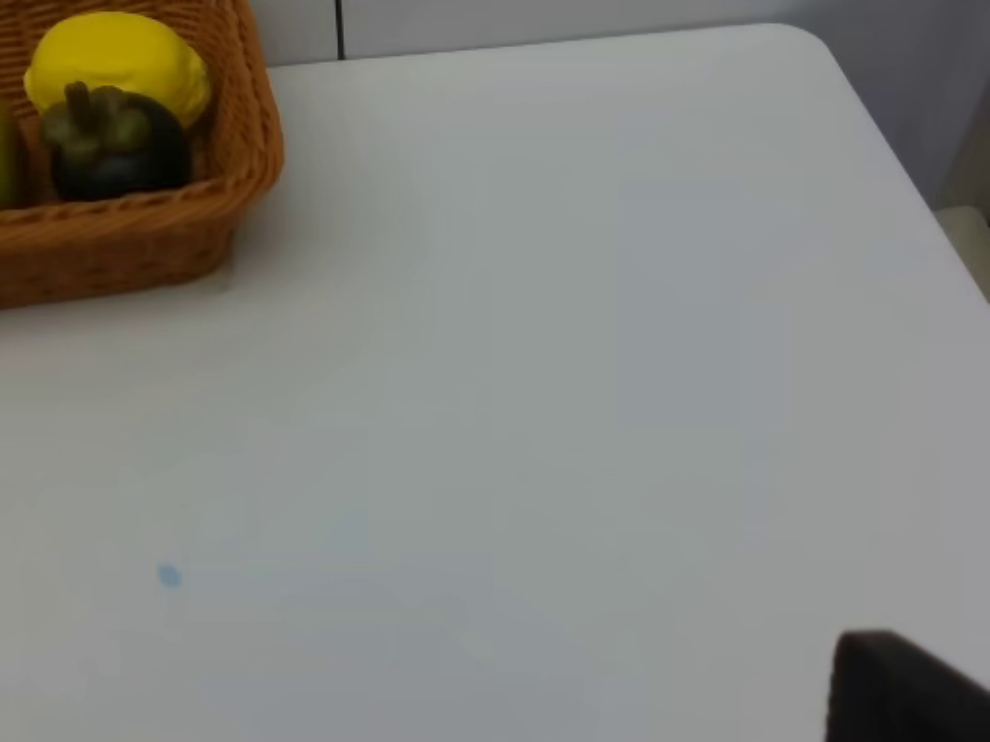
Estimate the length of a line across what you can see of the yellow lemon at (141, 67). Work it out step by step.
True size ≈ 8.4 cm
Endpoints: (34, 56), (208, 75)
Size in the image = √((208 − 34)² + (75 − 56)²) = 175 px
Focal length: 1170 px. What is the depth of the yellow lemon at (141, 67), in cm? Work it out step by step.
Distance from the camera = focal length × true size ÷ size in the image = 1170 × 8.4 ÷ 175 = 56.2 cm
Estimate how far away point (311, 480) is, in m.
0.465
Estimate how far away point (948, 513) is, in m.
0.445
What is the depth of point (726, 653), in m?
0.409
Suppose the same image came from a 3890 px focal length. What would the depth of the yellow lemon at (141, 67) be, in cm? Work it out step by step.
Distance from the camera = focal length × true size ÷ size in the image = 3890 × 8.4 ÷ 175 = 186.7 cm
